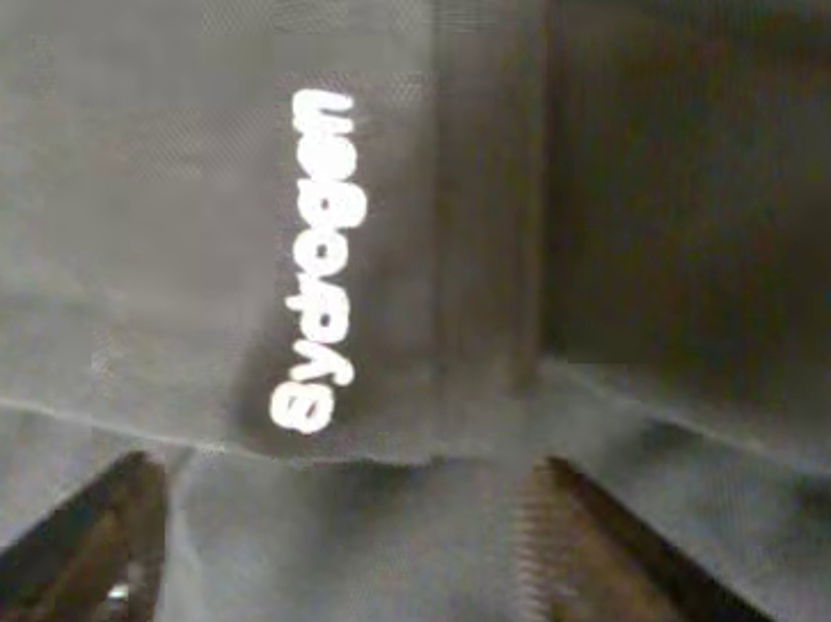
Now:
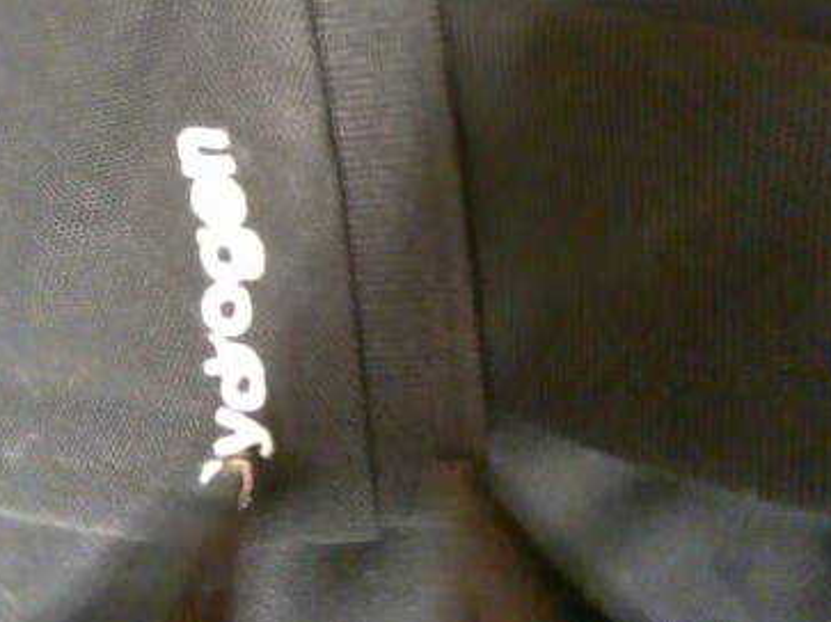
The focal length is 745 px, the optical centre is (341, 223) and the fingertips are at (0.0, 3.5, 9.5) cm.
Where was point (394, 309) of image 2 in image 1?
[473, 266]
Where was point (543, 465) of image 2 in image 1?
[569, 407]
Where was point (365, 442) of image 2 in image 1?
[434, 377]
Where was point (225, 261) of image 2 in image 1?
[323, 210]
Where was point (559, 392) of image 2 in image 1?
[604, 345]
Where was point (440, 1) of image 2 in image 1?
[550, 8]
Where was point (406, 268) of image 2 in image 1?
[488, 233]
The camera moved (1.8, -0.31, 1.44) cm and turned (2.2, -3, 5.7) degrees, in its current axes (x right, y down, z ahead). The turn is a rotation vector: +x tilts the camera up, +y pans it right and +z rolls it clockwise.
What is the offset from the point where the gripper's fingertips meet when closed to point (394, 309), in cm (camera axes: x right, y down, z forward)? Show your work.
Match in image 1: (473, 266)
Lens distortion: small
Without the rotation = (473, 266) rotated by (-2.2, 3, -5.7) degrees = (519, 280)
Parallax in x = 519 - 394 = 125 px
Pixels from centre = 519 - 341 = 178 px
Depth = (focal length · move right - pixels from centre · move ahead) / parallax = (745 · 1.8 - 178 · 1.44) / 125 = (1341 - 256.32) / 125 = 1084.68 / 125 = 8.7 cm
Right of the camera = (x - centre x) · depth / focal length = (394 - 341) · 8.7 / 745 = 0.6 cm
Down from the camera = (y - centre y) · depth / focal length = (309 - 223) · 8.7 / 745 = 1.0 cm
From the fingertips = (right, down, depth) - fingertips = (0.6, 1.0, 8.7) - (0.0, 3.5, 9.5) = (0.6, -2.5, -0.8) cm
Between the fingers? no
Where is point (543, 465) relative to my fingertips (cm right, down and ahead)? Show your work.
Match in image 1: (569, 407)
Lens distortion: small
Without the rotation = (569, 407) rotated by (-2.2, 3, -5.7) degrees = (634, 415)
Parallax in x = 634 - 543 = 91 px
Pixels from centre = 634 - 341 = 293 px
Depth = (focal length · move right - pixels from centre · move ahead) / parallax = (745 · 1.8 - 293 · 1.44) / 91 = (1341 - 421.92) / 91 = 919.08 / 91 = 10.1 cm
Right of the camera = (x - centre x) · depth / focal length = (543 - 341) · 10.1 / 745 = 2.7 cm
Down from the camera = (y - centre y) · depth / focal length = (465 - 223) · 10.1 / 745 = 3.3 cm
From the fingertips = (right, down, depth) - fingertips = (2.7, 3.3, 10.1) - (0.0, 3.5, 9.5) = (2.7, -0.2, 0.6) cm
Between the fingers? maybe
